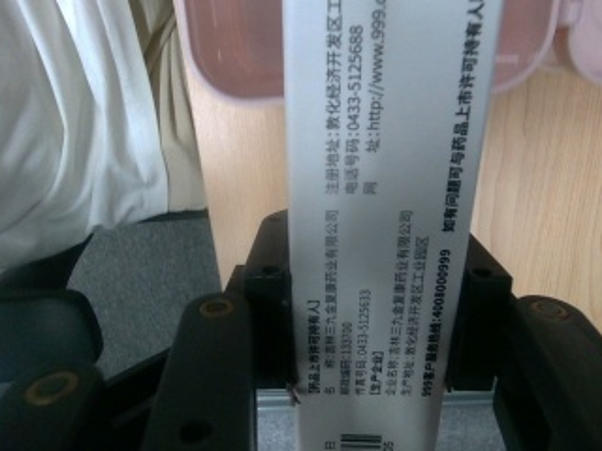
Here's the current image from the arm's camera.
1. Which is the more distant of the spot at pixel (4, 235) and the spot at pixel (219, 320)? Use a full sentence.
Checking the spot at pixel (4, 235) against the spot at pixel (219, 320), the farther from the camera turns out to be the spot at pixel (4, 235).
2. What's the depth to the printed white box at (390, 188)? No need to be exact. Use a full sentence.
The camera sees the printed white box at (390, 188) at a depth of 66 mm.
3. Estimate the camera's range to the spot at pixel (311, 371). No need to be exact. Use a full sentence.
The distance from the camera to the spot at pixel (311, 371) is 82 mm.
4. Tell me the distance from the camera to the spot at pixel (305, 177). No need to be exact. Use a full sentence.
The estimated depth of the spot at pixel (305, 177) from the camera is 66 mm.
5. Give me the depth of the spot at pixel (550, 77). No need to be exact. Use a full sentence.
From the look of it, the spot at pixel (550, 77) is 296 mm from the camera.
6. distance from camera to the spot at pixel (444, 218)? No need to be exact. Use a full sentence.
Along the camera's viewing axis, the spot at pixel (444, 218) is 67 mm out.
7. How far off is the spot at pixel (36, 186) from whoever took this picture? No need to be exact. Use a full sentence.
From the look of it, the spot at pixel (36, 186) is 339 mm from the camera.
